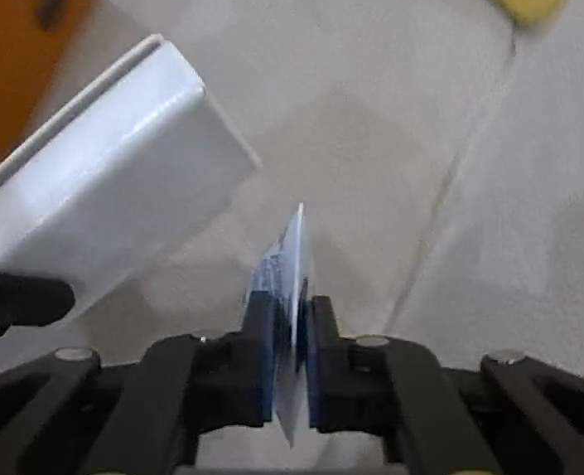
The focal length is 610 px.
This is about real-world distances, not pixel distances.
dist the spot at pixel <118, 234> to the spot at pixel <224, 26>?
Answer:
I'd say 16.5 centimetres.
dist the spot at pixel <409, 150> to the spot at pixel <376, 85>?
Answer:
I'd say 4.0 centimetres.
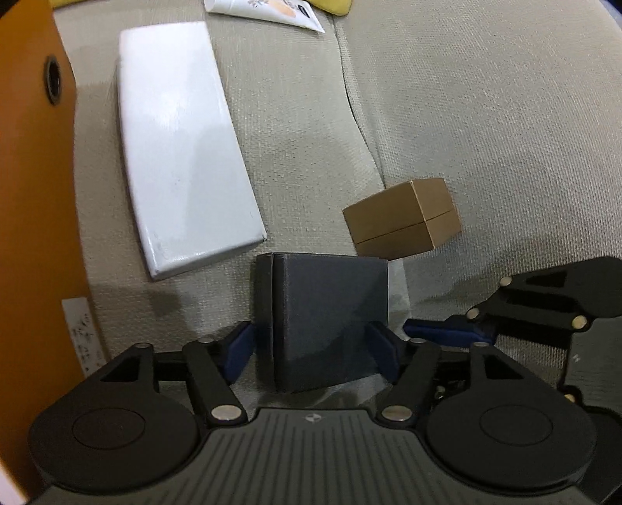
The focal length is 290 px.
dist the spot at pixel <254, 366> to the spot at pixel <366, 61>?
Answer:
I'd say 26.8 centimetres.
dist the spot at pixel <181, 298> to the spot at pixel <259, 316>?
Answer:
I'd say 4.2 centimetres.
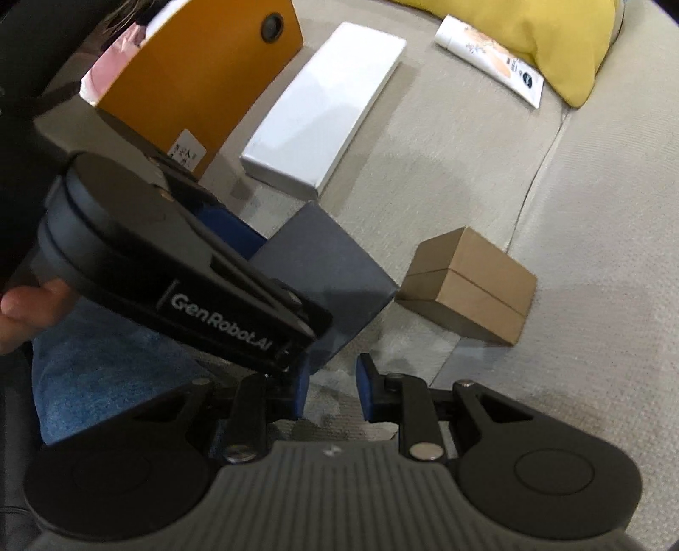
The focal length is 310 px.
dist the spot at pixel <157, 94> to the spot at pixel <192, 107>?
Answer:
I'd say 3.6 centimetres.
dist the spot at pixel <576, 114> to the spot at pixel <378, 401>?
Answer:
I'd say 31.1 centimetres.
